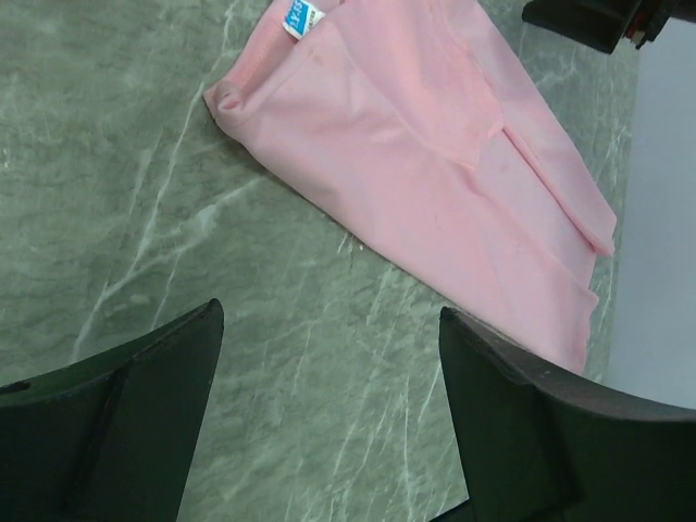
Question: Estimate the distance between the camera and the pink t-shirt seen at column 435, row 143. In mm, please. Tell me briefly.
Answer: It's 366 millimeters away.

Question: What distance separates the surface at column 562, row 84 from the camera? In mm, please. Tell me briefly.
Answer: Looks like 518 millimeters.

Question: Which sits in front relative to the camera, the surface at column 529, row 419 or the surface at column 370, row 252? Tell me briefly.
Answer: That would be the surface at column 529, row 419.

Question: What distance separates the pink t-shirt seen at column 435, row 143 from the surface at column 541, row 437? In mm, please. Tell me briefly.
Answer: I get 326 millimeters.

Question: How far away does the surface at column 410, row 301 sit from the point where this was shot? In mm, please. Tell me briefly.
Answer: 361 millimeters, roughly.

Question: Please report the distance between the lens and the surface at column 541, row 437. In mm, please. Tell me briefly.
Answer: Roughly 71 millimeters.

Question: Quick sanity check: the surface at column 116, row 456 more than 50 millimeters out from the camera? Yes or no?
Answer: yes

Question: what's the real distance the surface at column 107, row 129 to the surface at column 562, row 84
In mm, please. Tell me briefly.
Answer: Roughly 518 millimeters.

